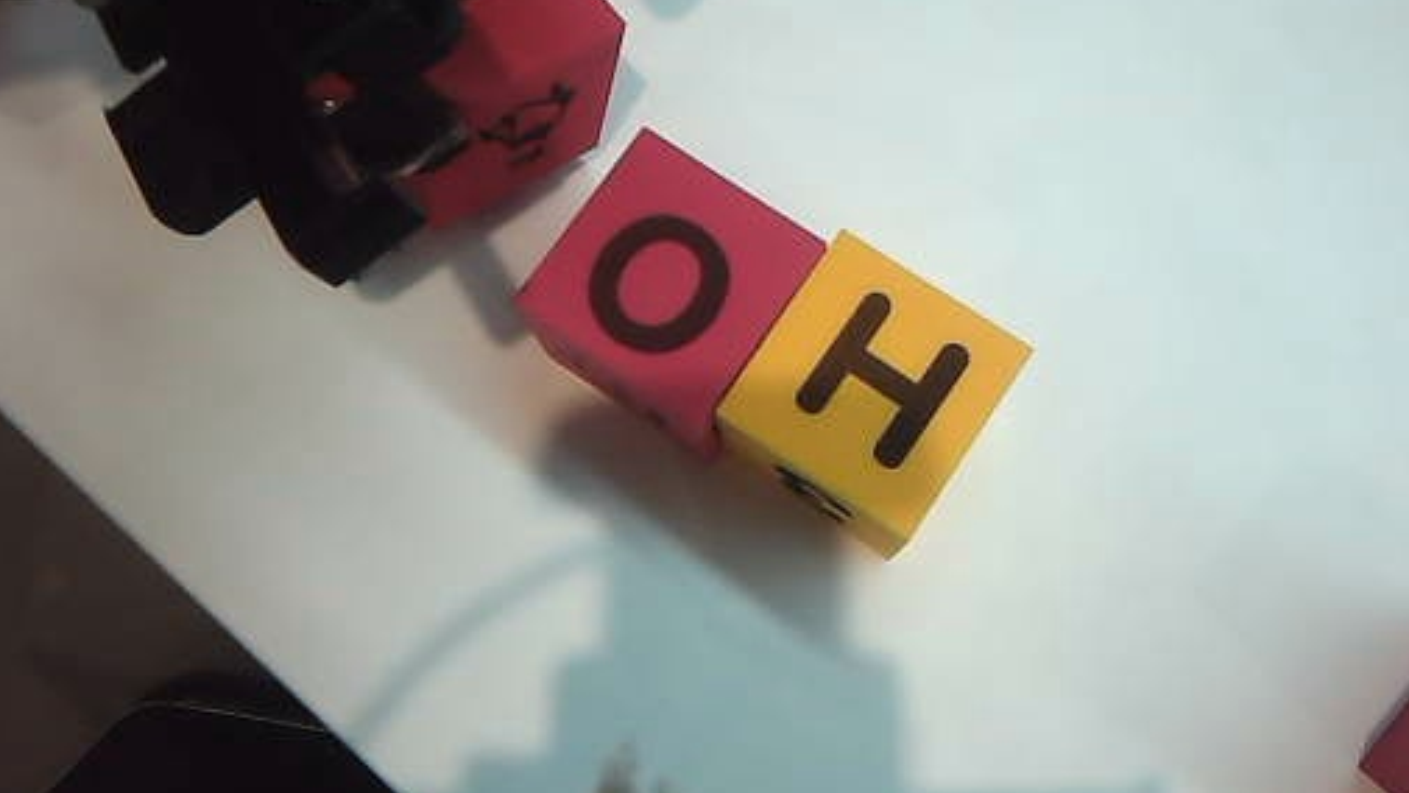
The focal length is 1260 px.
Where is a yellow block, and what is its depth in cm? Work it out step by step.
Location: (874, 381)
Opposite edges: (774, 328), (962, 453)
Size in pixels = √((962 − 774)² + (453 − 328)²) = 226 px
Real size ≈ 4.8 cm
Distance from the camera = focal length × real size / size in pixels = 1260 × 4.8 / 226 = 26.8 cm
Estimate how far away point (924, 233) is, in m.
0.33
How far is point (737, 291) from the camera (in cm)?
27.5
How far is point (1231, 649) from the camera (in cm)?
30.5
